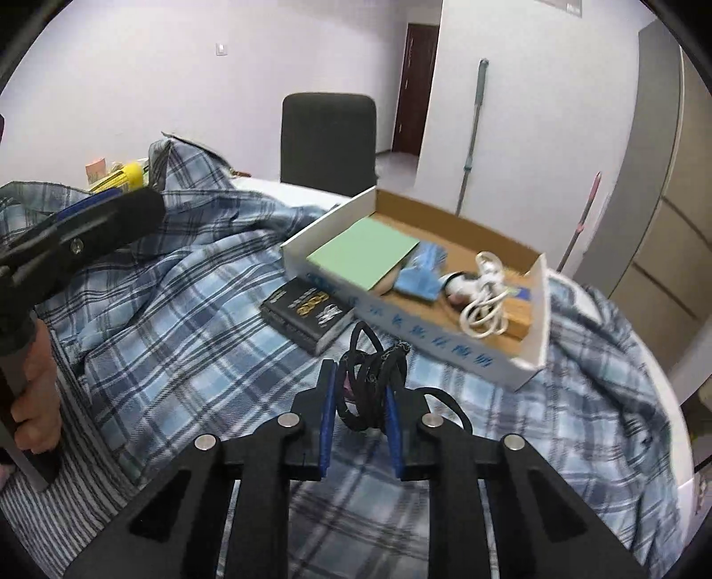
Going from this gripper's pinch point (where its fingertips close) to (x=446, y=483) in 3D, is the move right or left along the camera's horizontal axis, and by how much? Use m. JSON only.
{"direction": "right", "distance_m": 0.021}

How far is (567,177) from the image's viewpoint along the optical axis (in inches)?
33.96

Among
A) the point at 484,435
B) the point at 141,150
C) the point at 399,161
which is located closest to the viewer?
the point at 484,435

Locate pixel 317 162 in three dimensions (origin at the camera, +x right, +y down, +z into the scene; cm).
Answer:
(-14.6, -52.6, 97.3)

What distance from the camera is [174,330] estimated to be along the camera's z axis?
20.8 cm

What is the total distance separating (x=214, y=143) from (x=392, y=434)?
1975mm

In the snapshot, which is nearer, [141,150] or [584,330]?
[584,330]

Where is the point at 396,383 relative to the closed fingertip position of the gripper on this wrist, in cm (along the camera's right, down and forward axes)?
(1.5, -0.3, -2.6)

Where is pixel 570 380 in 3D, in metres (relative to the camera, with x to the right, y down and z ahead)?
(0.214, 0.082, 0.200)

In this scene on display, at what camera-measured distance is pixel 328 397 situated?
0.308ft

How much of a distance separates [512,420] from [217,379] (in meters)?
0.228

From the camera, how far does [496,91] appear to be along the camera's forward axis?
0.825 m

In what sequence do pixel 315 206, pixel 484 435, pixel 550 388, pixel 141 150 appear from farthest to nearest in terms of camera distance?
pixel 141 150 → pixel 315 206 → pixel 550 388 → pixel 484 435

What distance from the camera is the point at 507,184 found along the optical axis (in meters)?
1.056

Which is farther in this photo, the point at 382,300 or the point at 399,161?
the point at 399,161

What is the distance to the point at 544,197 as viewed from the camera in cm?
98.5

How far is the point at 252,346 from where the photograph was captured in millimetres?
209

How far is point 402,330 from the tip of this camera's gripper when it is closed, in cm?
9.6

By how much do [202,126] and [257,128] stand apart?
1.662 ft

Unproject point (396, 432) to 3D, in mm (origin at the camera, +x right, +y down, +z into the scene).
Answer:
(13, 42, 78)

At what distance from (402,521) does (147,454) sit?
174 millimetres

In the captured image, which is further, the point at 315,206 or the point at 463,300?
the point at 315,206

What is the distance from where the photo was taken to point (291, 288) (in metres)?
0.233

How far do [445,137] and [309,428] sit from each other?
1362mm

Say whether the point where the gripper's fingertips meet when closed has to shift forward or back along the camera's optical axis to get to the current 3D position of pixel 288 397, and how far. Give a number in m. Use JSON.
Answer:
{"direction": "forward", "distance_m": 0.050}

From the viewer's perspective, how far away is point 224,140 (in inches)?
59.29

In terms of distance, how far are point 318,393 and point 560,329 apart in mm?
270
